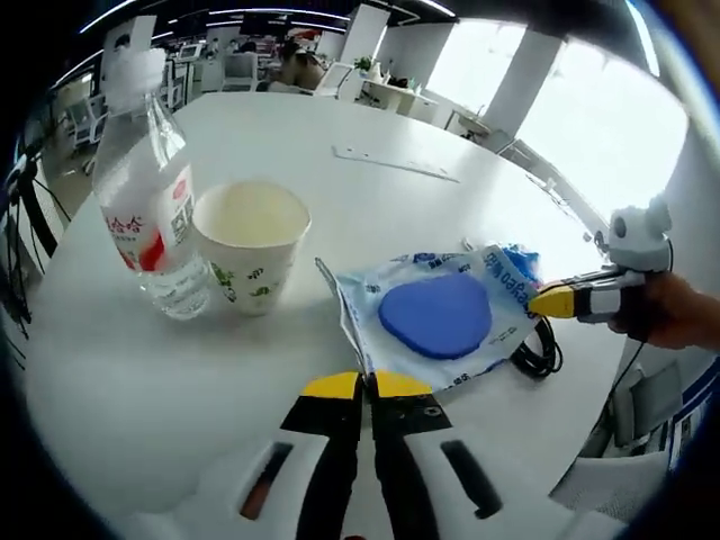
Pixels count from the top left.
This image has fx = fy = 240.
> Report the depth value at the flat white strip @ (394, 163). (Unit: inches) Tell me briefly.
17.1in, roughly.
> Tell me how far it is between the round white table @ (338, 124) and the flat white strip @ (394, 163). (Unit: inches) Tell me briefly.
approx 8.7in
> Which is closer to where the photo was taken from, the round white table @ (338, 124) or the point at (474, 232)? Tell me briefly.
Should be the point at (474, 232).
> I'd like the distance from the camera to the point at (225, 261). (Unit: inches) Tell me briefly.
4.6in from the camera.
> ok so the point at (243, 430) and the point at (457, 375), which one is further away from the camera in this shot
Tell me briefly.
The point at (457, 375) is the more distant one.
> What depth would a depth sensor at the camera report for the point at (442, 428), in inches? Tell me briefly.
Close to 2.5in.
> Depth estimate for the point at (396, 377), please. (Unit: inches) Tell me briefly.
The point at (396, 377) sits about 4.0in away.
> What distance is the point at (330, 82) from the camera at, in inches? Tell me briefly.
70.0in, roughly.
